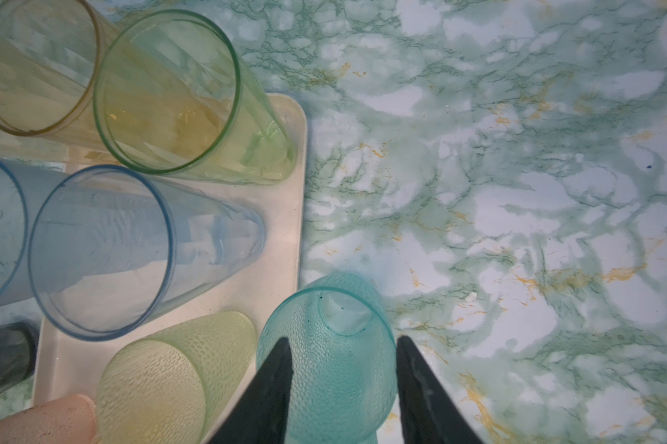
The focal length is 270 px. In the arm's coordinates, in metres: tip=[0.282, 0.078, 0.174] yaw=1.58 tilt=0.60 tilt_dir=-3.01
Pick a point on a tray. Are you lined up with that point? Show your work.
Tray: pixel (71, 362)
Going straight down, the gripper lands at: (351, 280)
Gap right in the picture ≈ -0.297 m
Gap up in the picture ≈ -0.087 m
Picture right, in the arm's axes = (cos(yaw), sin(yaw)) = (cos(1.58), sin(1.58)) = (-0.009, 1.000)
Picture up, in the arm's axes = (-sin(yaw), cos(yaw)) = (-1.000, -0.009)
Move = gap right × picture right + gap up × picture up = -0.297 × (-0.009, 1.000) + (-0.087) × (-1.000, -0.009) = (0.090, -0.296) m
Target = tip + move = (0.282, 0.078) + (0.090, -0.296) = (0.372, -0.218) m
Distance to move = √(0.090² + (-0.296)²) = 0.309 m
Lined up (within 0.02 m)? 0.309 ≥ 0.02, so no
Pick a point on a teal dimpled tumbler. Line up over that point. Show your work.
Teal dimpled tumbler: pixel (330, 319)
Going straight down, the gripper lands at: (351, 280)
Gap right in the picture ≈ -0.019 m
Gap up in the picture ≈ -0.035 m
Picture right, in the arm's axes = (cos(yaw), sin(yaw)) = (cos(1.58), sin(1.58)) = (-0.009, 1.000)
Picture up, in the arm's axes = (-sin(yaw), cos(yaw)) = (-1.000, -0.009)
Move = gap right × picture right + gap up × picture up = -0.019 × (-0.009, 1.000) + (-0.035) × (-1.000, -0.009) = (0.035, -0.019) m
Target = tip + move = (0.282, 0.078) + (0.035, -0.019) = (0.317, 0.059) m
Distance to move = √(0.035² + (-0.019)²) = 0.040 m
Already lined up (within 0.02 m)? 0.040 ≥ 0.02, so no
